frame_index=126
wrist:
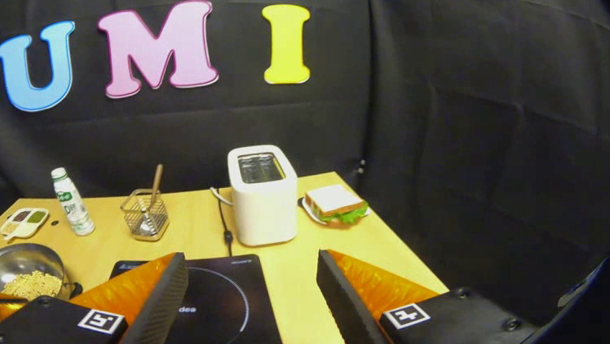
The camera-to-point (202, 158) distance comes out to 92.1 cm.
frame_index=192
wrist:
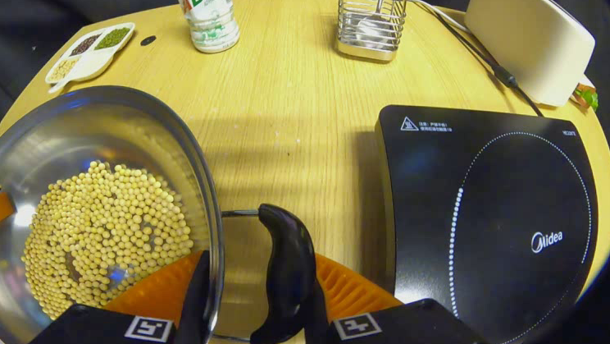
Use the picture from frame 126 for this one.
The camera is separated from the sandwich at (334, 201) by 63.5 cm.
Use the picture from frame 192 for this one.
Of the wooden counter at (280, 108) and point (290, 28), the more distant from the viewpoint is point (290, 28).
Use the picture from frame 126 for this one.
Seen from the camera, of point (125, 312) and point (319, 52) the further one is point (319, 52).
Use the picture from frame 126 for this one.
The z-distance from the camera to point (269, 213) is 51.4 cm.
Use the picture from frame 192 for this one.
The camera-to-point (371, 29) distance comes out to 27.2 cm.
